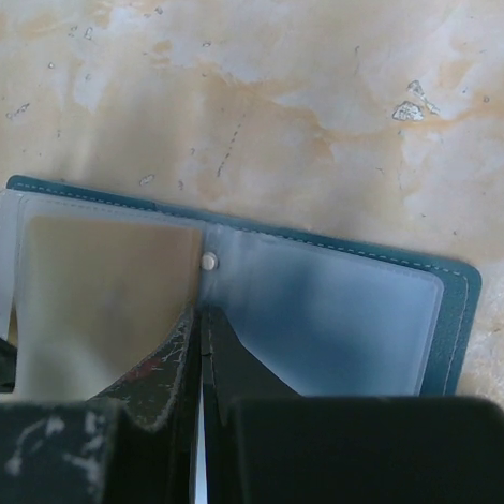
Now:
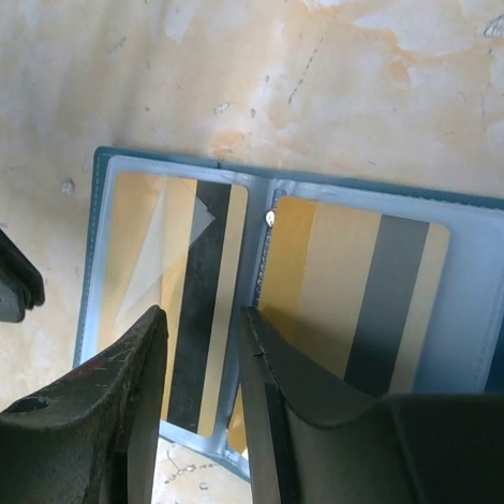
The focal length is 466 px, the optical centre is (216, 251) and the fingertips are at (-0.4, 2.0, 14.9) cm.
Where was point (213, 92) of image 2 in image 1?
[136, 164]
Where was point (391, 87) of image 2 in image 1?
[316, 162]
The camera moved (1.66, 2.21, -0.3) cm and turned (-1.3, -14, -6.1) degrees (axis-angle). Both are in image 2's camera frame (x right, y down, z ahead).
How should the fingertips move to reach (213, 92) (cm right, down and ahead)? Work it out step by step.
In image 1: (136, 164)
Lens distortion: small
With the camera's turn undone = (136, 164) rotated by (1.3, 14, 6.1) degrees = (261, 152)
Disparity in y = 152 - 92 = 60 px
Pixels from centre = 152 - 251 = -99 px
Depth = (focal length * move down - pixels from centre * move ahead) / disparity = (466 * 2.21 - (-99) * (-0.3)) / 60 = (1029.86 - 29.7) / 60 = 1000.16 / 60 = 16.7 cm
Right of the camera = (x - centre x) * depth / focal length = (213 - 216) * 16.7 / 466 = -0.1 cm
Down from the camera = (y - centre y) * depth / focal length = (92 - 251) * 16.7 / 466 = -5.7 cm
From the fingertips = (right, down, depth) - fingertips = (-0.1, -5.7, 16.7) - (-0.4, 2.0, 14.9) = (0.3, -7.7, 1.8) cm
Between the fingers? no
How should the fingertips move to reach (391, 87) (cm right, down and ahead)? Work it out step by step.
In image 1: (316, 162)
Lens distortion: small
With the camera's turn undone = (316, 162) rotated by (1.3, 14, 6.1) degrees = (456, 161)
Disparity in y = 161 - 87 = 74 px
Pixels from centre = 161 - 251 = -90 px
Depth = (focal length * move down - pixels from centre * move ahead) / disparity = (466 * 2.21 - (-90) * (-0.3)) / 74 = (1029.86 - 27) / 74 = 1002.86 / 74 = 13.6 cm
Right of the camera = (x - centre x) * depth / focal length = (391 - 216) * 13.6 / 466 = 5.1 cm
Down from the camera = (y - centre y) * depth / focal length = (87 - 251) * 13.6 / 466 = -4.8 cm
From the fingertips = (right, down, depth) - fingertips = (5.1, -4.8, 13.6) - (-0.4, 2.0, 14.9) = (5.5, -6.8, -1.3) cm
Between the fingers? no
